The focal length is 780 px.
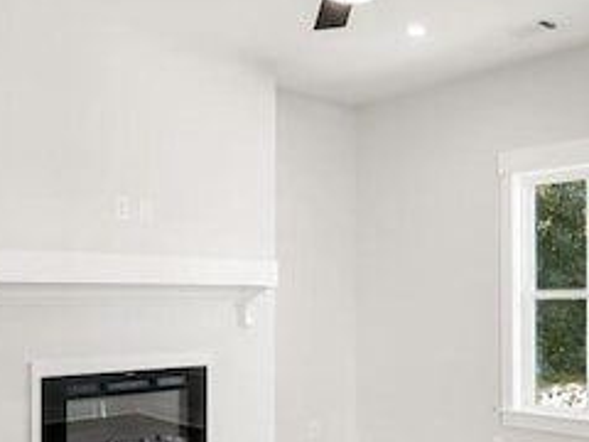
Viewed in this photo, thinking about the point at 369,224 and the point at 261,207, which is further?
the point at 369,224

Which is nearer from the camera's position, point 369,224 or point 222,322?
point 222,322

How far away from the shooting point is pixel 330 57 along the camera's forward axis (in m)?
4.71

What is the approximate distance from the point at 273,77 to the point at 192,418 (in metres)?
2.05

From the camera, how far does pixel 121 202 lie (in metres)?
4.12

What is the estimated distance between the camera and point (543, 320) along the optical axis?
183 inches

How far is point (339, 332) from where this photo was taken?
5.65m

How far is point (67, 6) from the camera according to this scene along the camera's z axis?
4020 millimetres

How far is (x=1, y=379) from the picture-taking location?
144 inches

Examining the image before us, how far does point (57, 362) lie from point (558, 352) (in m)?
2.83

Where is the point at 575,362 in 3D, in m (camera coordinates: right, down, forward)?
(1.68, 0.84, 4.42)

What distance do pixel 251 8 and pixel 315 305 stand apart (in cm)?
229

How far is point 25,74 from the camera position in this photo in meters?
3.88

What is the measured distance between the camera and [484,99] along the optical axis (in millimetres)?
4969

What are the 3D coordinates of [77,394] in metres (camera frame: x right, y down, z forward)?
(-1.05, 0.86, 3.85)

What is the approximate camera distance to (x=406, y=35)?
169 inches

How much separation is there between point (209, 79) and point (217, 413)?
1.86 meters

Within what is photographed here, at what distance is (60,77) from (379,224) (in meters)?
2.51

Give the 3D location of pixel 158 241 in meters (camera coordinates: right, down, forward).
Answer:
(-0.70, 0.13, 4.23)

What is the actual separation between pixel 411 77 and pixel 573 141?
1.19m
